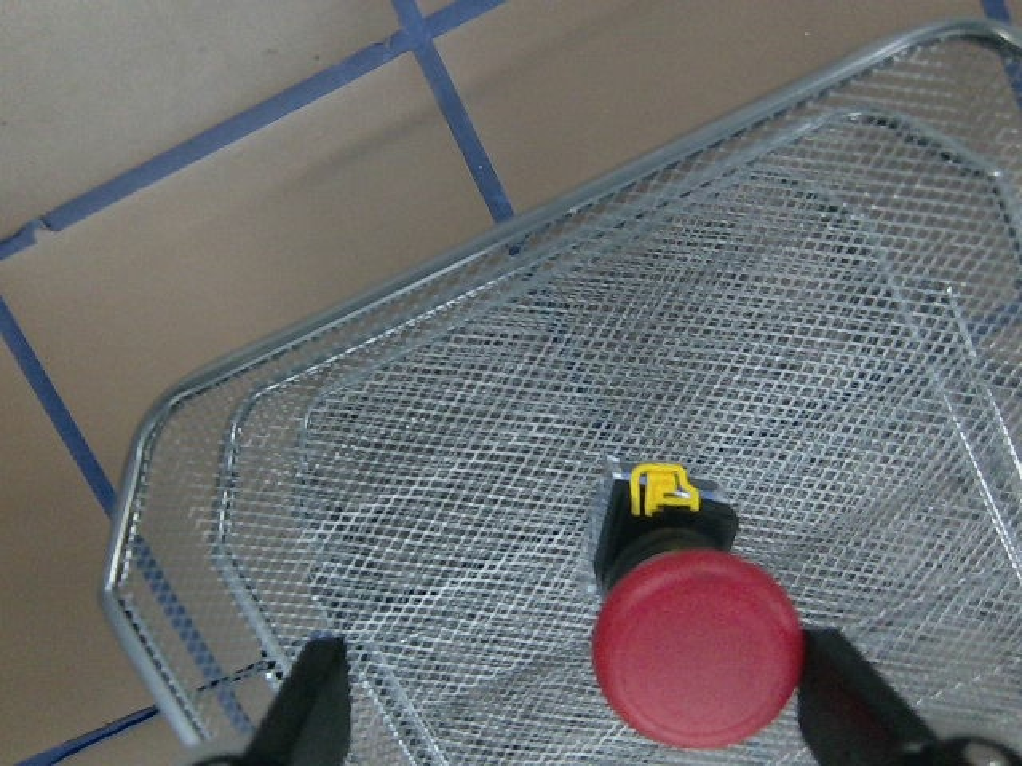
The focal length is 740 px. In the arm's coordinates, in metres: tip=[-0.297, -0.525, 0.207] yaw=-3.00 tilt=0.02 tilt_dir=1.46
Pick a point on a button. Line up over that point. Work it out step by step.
Button: pixel (695, 647)
Where the gripper would land: (541, 457)
Offset right in the image ≈ 0.022 m
Offset up in the image ≈ 0.011 m (measured in the arm's xy plane; from this camera angle, the point appears below the landing spot)
Image right, in the arm's axes = (cos(yaw), sin(yaw)) = (cos(-3.00), sin(-3.00)) = (-0.990, -0.141)
Image up, in the arm's axes = (-sin(yaw), cos(yaw)) = (0.141, -0.990)
Move = offset right × image right + offset up × image up = 0.022 × (-0.990, -0.141) + 0.011 × (0.141, -0.990) = (-0.020, -0.014) m
New position = tip + move = (-0.297, -0.525) + (-0.020, -0.014) = (-0.317, -0.539) m
Distance to move = √((-0.020)² + (-0.014)²) = 0.024 m
Lined up to begin with (within 0.02 m)? 0.024 ≥ 0.02, so no
